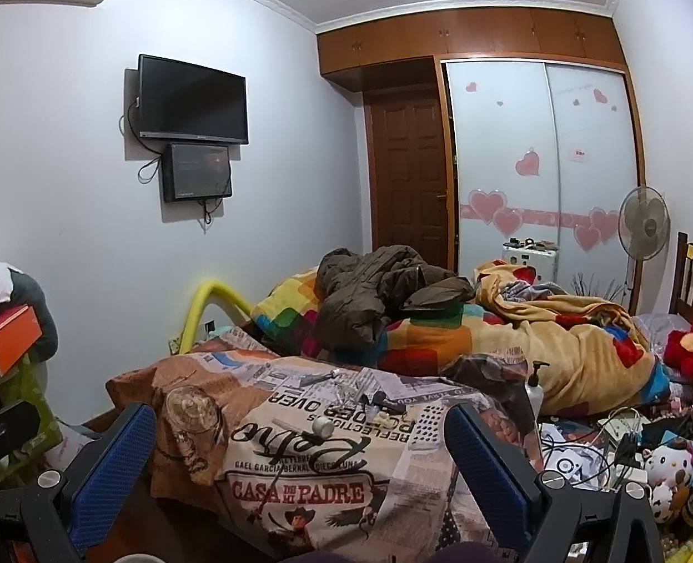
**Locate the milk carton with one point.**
milk carton not found

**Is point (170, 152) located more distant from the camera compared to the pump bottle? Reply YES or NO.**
YES

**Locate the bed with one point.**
(501, 332)

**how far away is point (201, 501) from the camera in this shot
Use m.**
0.58

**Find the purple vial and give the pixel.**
not in view

